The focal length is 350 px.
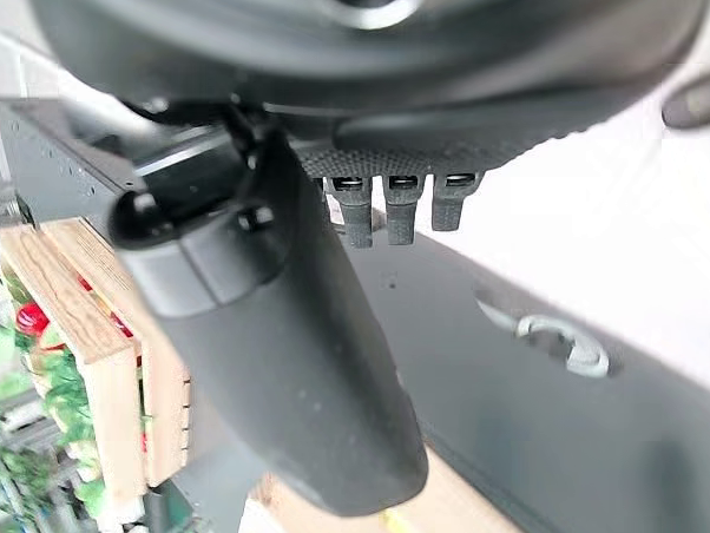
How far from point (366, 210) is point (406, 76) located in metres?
0.102

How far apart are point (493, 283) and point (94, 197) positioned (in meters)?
0.739

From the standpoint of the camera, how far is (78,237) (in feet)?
2.177

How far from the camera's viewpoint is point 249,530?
27.9 centimetres

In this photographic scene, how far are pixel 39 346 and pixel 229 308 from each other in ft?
2.578

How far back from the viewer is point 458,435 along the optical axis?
1.197ft

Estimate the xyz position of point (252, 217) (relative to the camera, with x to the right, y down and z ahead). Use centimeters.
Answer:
(-1.6, -0.8, 5.5)

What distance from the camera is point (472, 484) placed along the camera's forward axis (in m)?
0.324

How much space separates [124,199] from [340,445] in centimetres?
6.6

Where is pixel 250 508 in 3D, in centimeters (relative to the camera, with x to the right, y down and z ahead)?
(-8.3, 19.3, 27.5)

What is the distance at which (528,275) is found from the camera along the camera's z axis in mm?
627

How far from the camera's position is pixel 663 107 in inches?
19.02

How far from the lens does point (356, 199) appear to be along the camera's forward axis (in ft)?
0.449

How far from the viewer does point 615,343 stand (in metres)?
0.574

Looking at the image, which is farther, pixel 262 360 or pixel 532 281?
pixel 532 281

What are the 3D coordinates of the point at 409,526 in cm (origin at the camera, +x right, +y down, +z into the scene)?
(4.5, 21.5, 28.3)

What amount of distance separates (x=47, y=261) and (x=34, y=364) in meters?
0.197

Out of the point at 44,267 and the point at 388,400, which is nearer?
the point at 388,400

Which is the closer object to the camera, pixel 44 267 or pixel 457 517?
pixel 457 517

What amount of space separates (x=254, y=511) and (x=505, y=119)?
0.322 metres

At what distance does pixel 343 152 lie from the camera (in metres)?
0.075

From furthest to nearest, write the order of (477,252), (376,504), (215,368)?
(477,252), (376,504), (215,368)

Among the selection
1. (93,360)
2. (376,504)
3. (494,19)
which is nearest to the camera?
(494,19)
